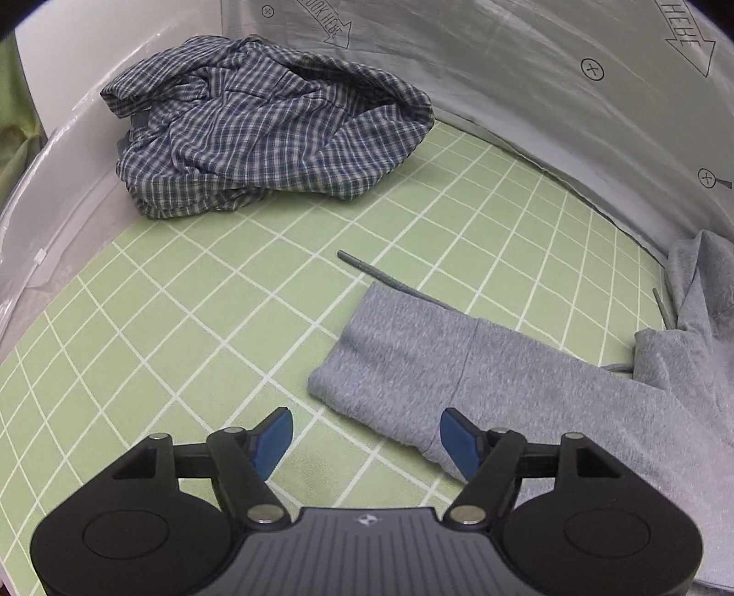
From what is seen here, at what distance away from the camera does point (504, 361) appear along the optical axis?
0.685 feet

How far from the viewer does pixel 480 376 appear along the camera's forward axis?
0.668ft

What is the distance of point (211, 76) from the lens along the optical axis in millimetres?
248

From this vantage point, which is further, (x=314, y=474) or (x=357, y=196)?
(x=357, y=196)

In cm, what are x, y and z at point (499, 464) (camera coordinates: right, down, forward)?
(3.4, 3.4, 7.8)

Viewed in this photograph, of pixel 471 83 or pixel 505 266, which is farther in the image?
pixel 471 83

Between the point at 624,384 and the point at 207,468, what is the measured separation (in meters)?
0.261

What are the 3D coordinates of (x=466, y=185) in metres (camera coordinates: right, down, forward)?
(0.103, -0.151, 0.318)

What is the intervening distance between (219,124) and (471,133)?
315 mm

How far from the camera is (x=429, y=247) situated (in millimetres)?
264

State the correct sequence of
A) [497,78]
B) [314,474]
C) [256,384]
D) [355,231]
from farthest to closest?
[497,78] → [355,231] → [256,384] → [314,474]

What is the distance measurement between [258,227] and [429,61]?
1.155ft

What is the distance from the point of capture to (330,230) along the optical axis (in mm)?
264

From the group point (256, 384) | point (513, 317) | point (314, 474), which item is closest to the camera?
point (314, 474)

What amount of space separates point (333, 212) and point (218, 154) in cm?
11.4

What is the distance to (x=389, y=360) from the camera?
203 millimetres

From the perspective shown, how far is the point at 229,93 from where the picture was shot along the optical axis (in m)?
0.244

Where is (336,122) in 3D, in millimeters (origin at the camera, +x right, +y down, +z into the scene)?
(-29, -200, 280)

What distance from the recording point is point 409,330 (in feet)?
0.700

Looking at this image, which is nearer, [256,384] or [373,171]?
[256,384]

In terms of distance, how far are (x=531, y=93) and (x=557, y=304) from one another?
28.2 centimetres

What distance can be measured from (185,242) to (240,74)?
0.592 ft

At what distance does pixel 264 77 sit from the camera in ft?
0.824
